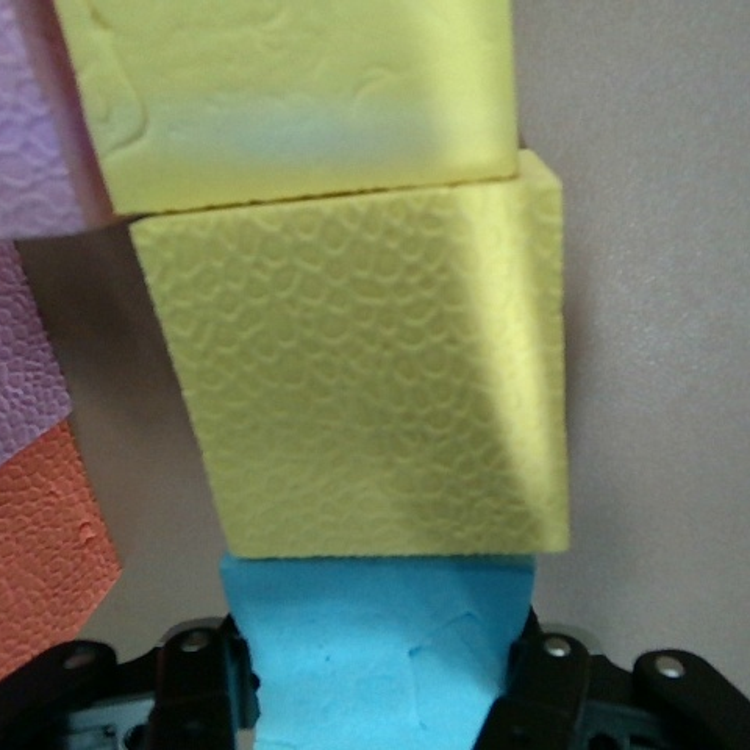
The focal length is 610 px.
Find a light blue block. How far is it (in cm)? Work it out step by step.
Position in the image: (377, 641)
Endpoints: (250, 652), (508, 653)
Size in the image = √((508 - 250)² + (653 - 652)²) = 258 px
True size ≈ 5.3 cm
Distance from the camera = focal length × true size / size in the image = 610 × 5.3 / 258 = 12.5 cm
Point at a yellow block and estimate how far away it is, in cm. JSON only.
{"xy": [361, 391], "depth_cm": 9.3}
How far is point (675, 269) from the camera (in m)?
0.140
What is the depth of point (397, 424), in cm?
9.5
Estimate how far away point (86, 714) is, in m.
0.102
